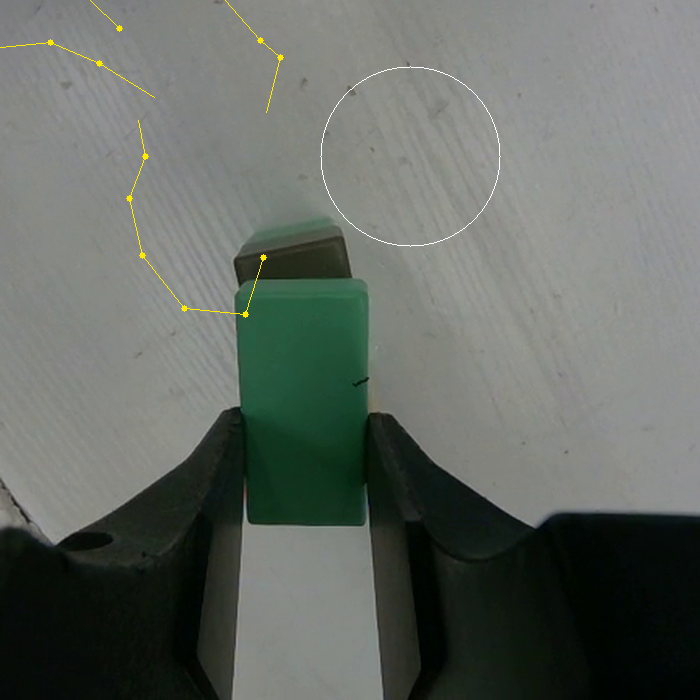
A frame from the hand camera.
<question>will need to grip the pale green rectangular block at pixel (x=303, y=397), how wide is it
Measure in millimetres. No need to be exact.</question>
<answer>My estimate is 29 mm.</answer>
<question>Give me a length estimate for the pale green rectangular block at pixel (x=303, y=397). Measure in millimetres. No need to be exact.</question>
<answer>Somewhere around 59 mm.</answer>
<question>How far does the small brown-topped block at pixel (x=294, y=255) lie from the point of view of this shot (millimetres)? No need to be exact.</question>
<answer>About 153 mm.</answer>
